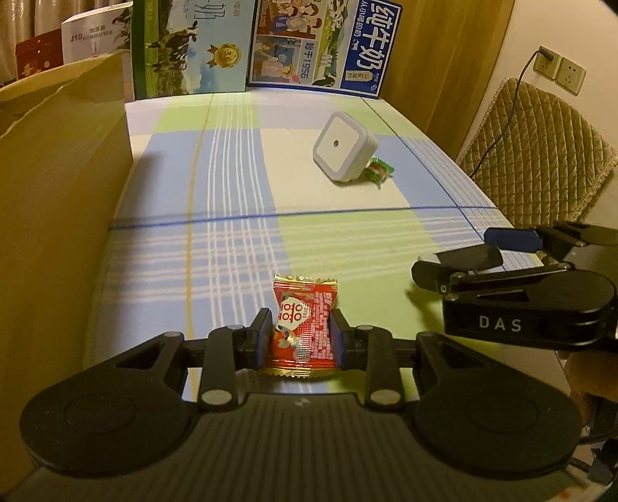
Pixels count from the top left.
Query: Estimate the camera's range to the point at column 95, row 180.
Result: 17.5 cm
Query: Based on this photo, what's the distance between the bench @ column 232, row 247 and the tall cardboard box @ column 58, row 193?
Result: 13.7 cm
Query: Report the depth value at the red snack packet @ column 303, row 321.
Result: 15.2 cm
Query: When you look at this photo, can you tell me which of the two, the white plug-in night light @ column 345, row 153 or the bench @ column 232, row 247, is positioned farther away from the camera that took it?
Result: The white plug-in night light
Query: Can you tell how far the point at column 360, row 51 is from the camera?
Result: 47.5 cm
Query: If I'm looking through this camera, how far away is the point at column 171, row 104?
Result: 40.2 cm
